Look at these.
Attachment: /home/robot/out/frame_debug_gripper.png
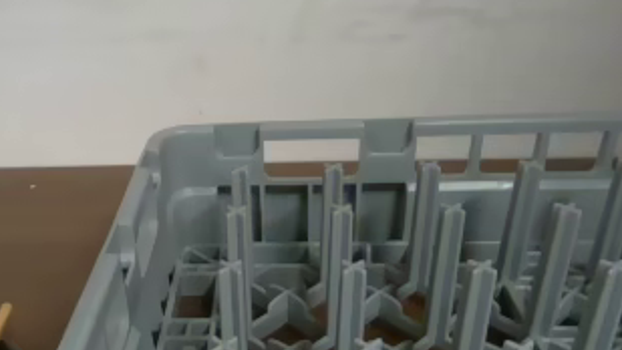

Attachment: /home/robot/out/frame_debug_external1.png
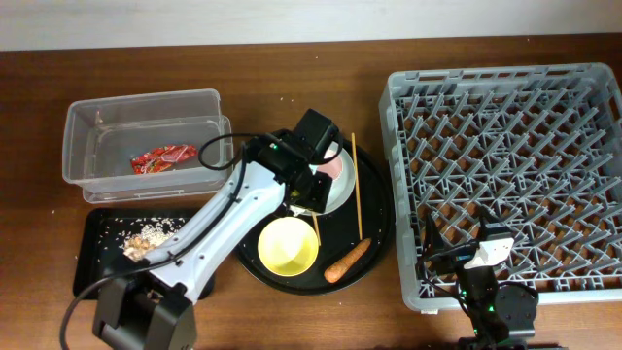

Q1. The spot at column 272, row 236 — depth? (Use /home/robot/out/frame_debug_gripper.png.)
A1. ~449 mm

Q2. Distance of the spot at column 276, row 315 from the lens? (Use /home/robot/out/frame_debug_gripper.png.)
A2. ~385 mm

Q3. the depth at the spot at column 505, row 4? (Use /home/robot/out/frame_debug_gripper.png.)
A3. ~600 mm

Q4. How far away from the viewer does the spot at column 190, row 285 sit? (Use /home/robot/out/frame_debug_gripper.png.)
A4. ~418 mm

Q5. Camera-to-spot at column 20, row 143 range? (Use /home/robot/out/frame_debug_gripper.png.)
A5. ~617 mm

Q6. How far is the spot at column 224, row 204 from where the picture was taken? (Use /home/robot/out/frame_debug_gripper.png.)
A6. ~442 mm

